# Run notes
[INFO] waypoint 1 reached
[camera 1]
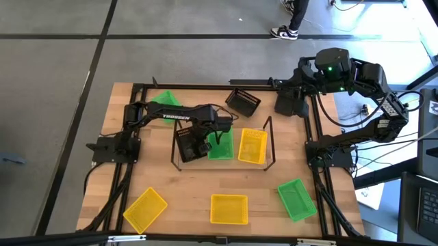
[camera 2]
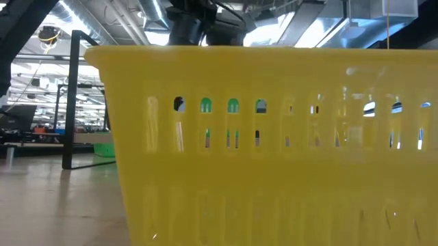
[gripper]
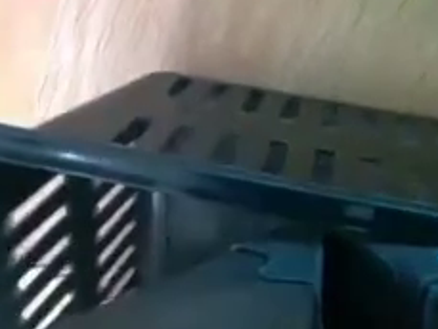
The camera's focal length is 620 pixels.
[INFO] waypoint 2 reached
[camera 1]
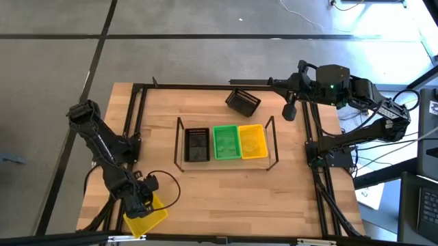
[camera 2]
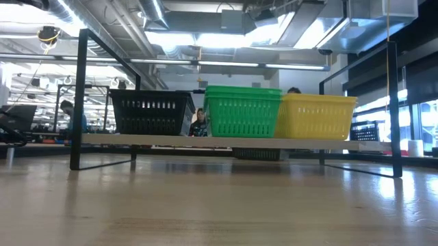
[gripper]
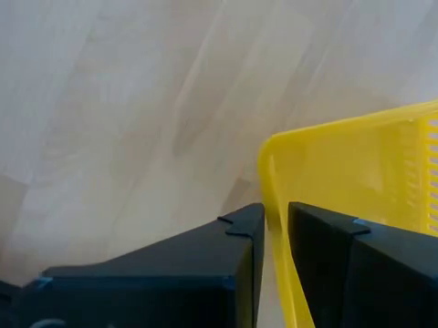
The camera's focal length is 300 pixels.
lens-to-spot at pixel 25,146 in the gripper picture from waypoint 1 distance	10 centimetres
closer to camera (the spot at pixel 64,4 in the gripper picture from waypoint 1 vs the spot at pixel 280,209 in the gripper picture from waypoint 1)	the spot at pixel 280,209 in the gripper picture from waypoint 1
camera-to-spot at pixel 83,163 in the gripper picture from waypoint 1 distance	10 centimetres
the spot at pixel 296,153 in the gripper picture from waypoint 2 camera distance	18 centimetres
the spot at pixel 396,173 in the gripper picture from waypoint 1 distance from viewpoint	10 centimetres
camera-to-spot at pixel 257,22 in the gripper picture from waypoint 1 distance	15 centimetres
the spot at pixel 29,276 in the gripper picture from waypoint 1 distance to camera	12 centimetres
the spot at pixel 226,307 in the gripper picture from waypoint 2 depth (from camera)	4 centimetres
